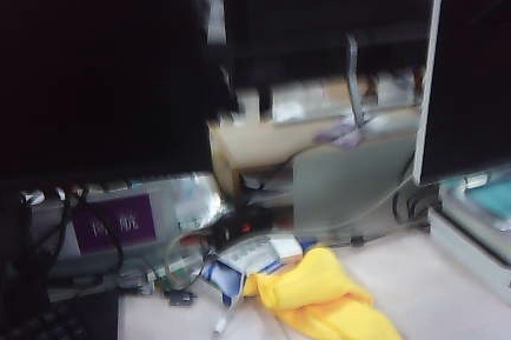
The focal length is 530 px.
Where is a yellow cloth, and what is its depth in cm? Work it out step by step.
Location: (313, 297)
Opposite edges: (311, 337), (350, 280)
Size in the image = sqrt((350 - 311)^2 + (337 - 280)^2) = 69 px
True size ≈ 9.7 cm
Depth = focal length * true size / size in the image = 530 * 9.7 / 69 = 74.5 cm
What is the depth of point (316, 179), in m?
0.885
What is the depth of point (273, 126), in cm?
103.4
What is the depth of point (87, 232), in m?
0.768
